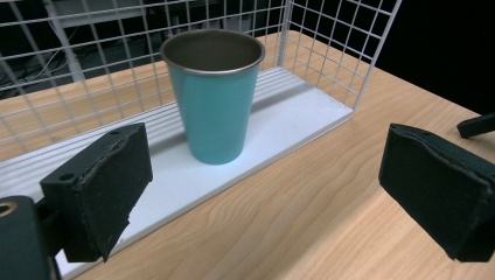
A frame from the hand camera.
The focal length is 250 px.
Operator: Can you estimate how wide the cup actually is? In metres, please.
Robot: 0.068
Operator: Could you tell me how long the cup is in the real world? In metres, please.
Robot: 0.124
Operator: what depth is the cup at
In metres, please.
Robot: 0.201
